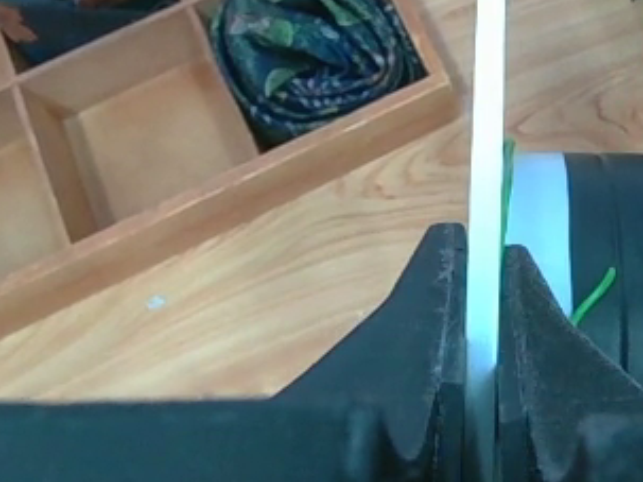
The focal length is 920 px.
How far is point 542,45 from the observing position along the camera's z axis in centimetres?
43.2

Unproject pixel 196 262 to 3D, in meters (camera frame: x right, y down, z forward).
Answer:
(-0.055, 0.009, 0.442)

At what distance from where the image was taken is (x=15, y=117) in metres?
0.451

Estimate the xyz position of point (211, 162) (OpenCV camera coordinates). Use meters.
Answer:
(-0.050, -0.038, 0.448)

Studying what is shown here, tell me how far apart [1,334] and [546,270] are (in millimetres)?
348

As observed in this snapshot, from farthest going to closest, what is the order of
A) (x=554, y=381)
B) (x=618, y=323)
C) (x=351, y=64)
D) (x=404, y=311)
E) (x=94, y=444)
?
(x=351, y=64)
(x=618, y=323)
(x=404, y=311)
(x=554, y=381)
(x=94, y=444)

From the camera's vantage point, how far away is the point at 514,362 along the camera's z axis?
3.59 inches

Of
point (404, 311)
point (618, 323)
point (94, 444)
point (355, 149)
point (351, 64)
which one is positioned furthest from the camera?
point (355, 149)

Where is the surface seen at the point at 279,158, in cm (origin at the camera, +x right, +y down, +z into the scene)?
(-1.6, -3.5, 39.5)

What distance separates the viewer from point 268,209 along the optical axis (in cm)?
43.7

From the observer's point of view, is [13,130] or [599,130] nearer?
[599,130]

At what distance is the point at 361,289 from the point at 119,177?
0.128 meters

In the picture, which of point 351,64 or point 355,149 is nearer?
point 351,64

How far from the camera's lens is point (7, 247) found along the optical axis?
459mm

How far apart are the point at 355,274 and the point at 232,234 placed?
2.42 inches

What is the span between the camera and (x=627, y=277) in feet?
0.493

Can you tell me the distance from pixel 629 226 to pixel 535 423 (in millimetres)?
89

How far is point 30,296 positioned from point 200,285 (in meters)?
0.070

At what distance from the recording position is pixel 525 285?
0.377ft

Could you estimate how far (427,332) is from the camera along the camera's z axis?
0.100 m

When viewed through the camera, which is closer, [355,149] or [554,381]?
[554,381]

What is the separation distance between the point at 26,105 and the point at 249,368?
151 millimetres

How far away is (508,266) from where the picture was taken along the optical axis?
12.5 cm
